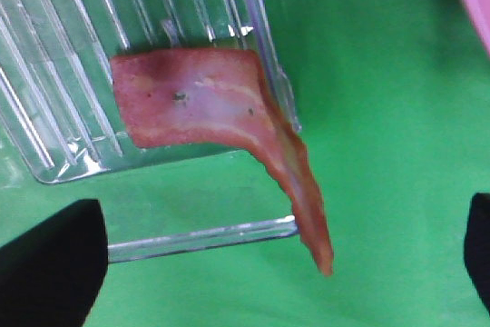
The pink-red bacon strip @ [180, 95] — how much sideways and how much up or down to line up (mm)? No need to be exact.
left 41 mm, up 15 mm
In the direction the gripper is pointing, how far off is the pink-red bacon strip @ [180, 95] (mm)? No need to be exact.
66 mm
